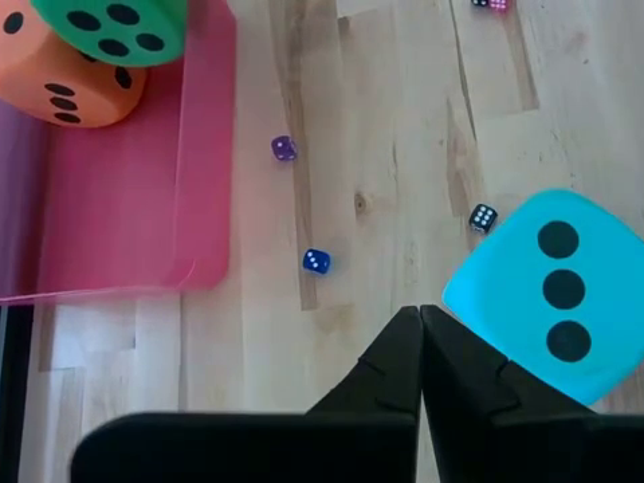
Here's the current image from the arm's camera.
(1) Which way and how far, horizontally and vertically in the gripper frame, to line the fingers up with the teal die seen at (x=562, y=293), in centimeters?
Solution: In the end effector's frame, pointing the fingers straight at the teal die seen at (x=562, y=293) calls for a shift of 6.6 cm to the right and 2.5 cm down.
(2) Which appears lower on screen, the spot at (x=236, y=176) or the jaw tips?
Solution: The jaw tips are lower in the frame.
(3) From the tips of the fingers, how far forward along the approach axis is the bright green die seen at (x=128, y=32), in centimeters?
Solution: Approx. 21.6 cm.
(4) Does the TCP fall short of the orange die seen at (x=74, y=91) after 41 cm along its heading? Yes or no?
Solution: No
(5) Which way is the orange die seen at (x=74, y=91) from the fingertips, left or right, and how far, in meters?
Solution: About 0.236 m to the left, I think.
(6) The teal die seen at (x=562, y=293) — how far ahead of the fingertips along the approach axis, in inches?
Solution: 2.6 in ahead.
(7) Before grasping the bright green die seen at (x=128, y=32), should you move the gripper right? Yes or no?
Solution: No
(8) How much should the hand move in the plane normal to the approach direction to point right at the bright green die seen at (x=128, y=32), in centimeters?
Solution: In the end effector's frame, pointing the fingers straight at the bright green die seen at (x=128, y=32) calls for a shift of 17.7 cm to the left and 9.0 cm up.
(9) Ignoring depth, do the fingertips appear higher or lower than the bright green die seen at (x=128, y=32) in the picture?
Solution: In the picture, the fingertips appear lower than the bright green die seen at (x=128, y=32).
